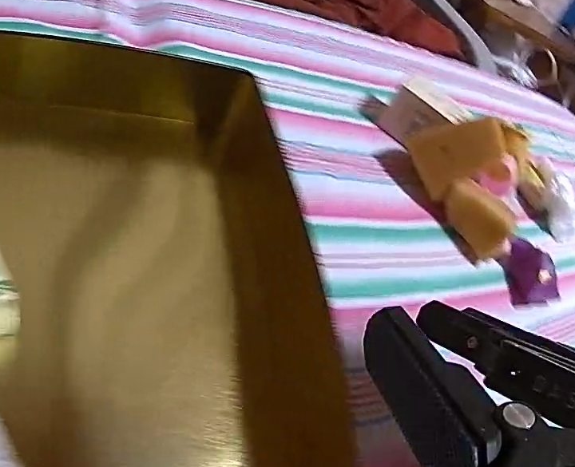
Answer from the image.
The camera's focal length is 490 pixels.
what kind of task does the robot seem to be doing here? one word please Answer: sorting
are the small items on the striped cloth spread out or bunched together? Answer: they're bunched together in a loose pile.
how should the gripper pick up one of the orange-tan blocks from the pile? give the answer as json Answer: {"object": "orange-tan block", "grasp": "pinch it gently by two opposite sides", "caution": "avoid knocking the other items in the pile"}
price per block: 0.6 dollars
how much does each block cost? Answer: each block costs 0.6 dollars.
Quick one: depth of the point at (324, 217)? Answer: The depth of the point at (324, 217) is 33.2 cm.
